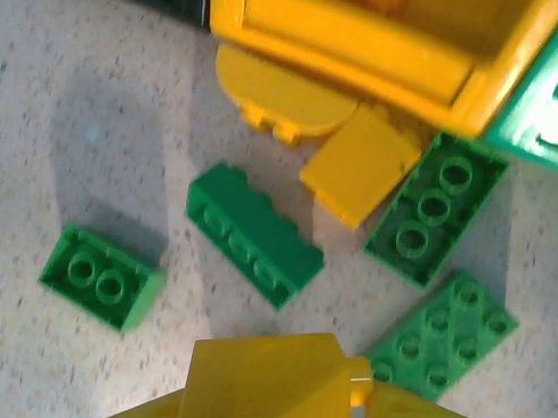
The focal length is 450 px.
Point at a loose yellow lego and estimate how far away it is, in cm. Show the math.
Location: (361, 164)
Endpoints: (331, 135), (392, 190)
Span in the image = √((392 - 331)² + (190 - 135)²) = 82 px
Actual span ≈ 3.3 cm
Distance = focal length × actual span / span in the image = 450 × 3.3 / 82 = 18.1 cm
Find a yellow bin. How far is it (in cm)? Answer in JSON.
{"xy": [363, 38], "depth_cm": 16.9}
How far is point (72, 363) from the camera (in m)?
0.226
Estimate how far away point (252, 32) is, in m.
0.182
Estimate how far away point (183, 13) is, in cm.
18.8
